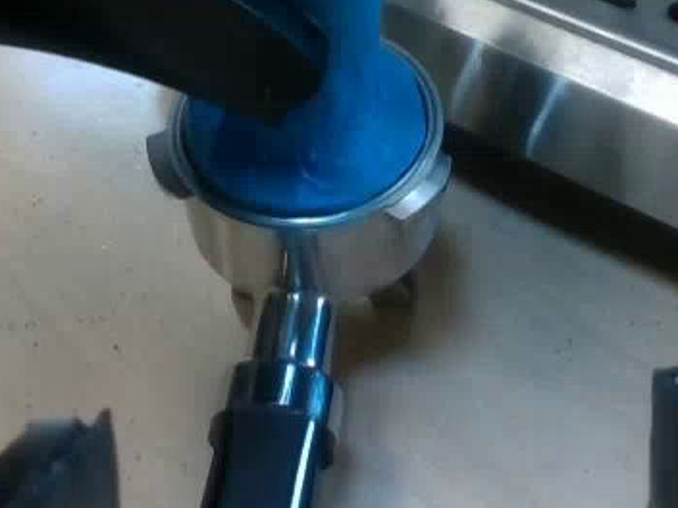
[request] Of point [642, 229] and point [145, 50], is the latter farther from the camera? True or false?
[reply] False
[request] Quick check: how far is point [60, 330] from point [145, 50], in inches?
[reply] 4.5 inches
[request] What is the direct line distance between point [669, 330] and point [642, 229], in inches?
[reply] 1.0 inches
